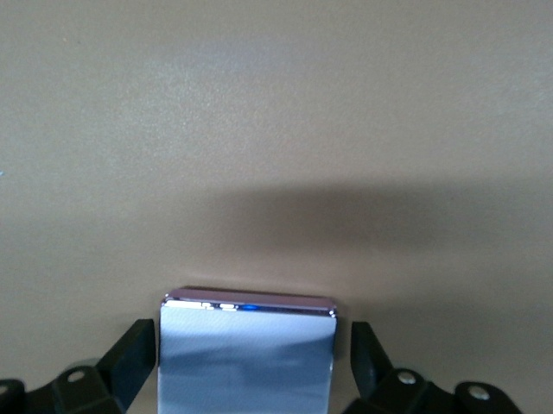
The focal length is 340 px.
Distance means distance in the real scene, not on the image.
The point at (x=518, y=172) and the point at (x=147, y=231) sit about 6 inches from each other.
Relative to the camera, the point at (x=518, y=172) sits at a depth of 6 inches.
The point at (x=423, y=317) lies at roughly 6 inches from the camera.
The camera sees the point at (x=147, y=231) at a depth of 6 inches.
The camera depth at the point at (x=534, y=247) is 6 inches.
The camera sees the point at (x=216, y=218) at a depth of 6 inches.
